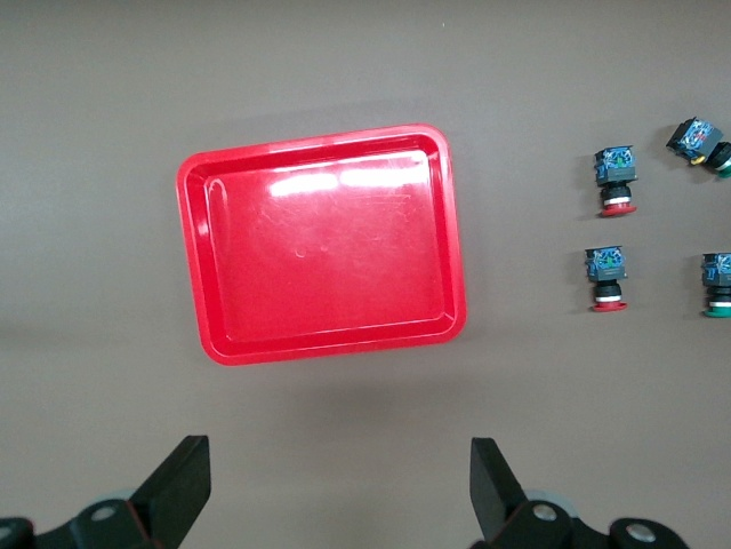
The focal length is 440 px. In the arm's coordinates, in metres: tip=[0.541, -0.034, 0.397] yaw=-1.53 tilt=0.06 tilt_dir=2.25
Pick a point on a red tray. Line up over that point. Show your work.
Red tray: at (323, 239)
Going straight down, the gripper lands at: (376, 288)
Error right in the image ~ -0.065 m
Error up in the image ~ 0.064 m
Image right, in the arm's axes = (cos(yaw), sin(yaw)) = (cos(-1.53), sin(-1.53)) = (0.041, -0.999)
Image up, in the arm's axes = (-sin(yaw), cos(yaw)) = (0.999, 0.041)
Move = error right * image right + error up * image up = -0.065 * (0.041, -0.999) + 0.064 * (0.999, 0.041) = (0.061, 0.068) m
Goal = tip + move = (0.541, -0.034) + (0.061, 0.068) = (0.602, 0.034) m
Distance to move = sqrt(0.061**2 + 0.068**2) = 0.091 m
Lined up already (within 0.02 m)? 0.091 >= 0.02, so no
